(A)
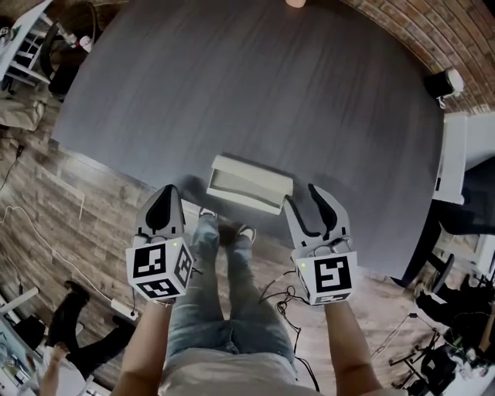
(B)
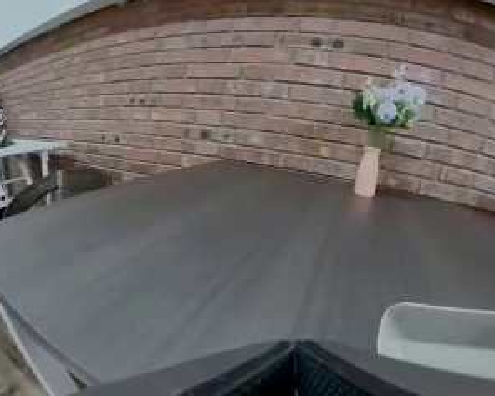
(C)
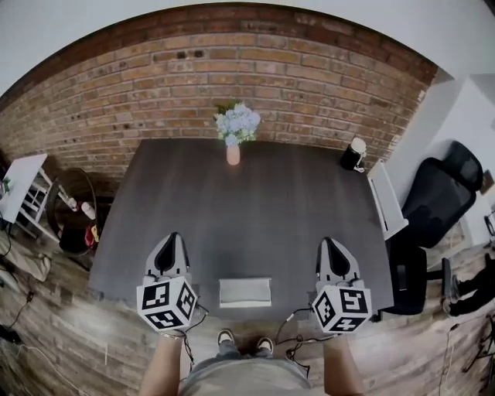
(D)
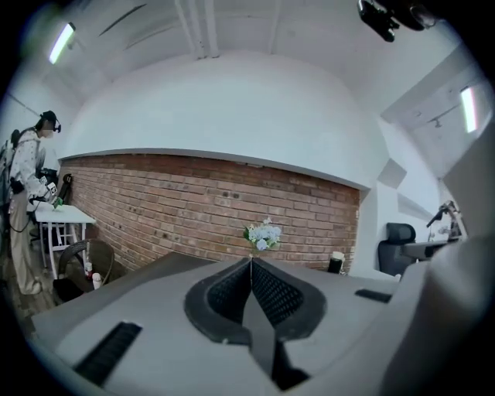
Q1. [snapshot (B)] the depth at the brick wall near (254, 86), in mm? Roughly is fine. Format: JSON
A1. {"result_mm": 865}

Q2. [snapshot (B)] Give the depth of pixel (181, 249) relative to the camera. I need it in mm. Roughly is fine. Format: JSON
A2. {"result_mm": 315}

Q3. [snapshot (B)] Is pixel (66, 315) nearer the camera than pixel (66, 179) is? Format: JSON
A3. {"result": true}

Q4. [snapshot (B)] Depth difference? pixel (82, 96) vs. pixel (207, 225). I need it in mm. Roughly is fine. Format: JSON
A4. {"result_mm": 855}

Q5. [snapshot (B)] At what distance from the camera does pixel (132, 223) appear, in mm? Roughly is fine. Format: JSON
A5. {"result_mm": 379}

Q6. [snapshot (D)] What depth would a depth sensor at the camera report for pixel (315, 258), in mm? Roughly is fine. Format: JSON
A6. {"result_mm": 739}

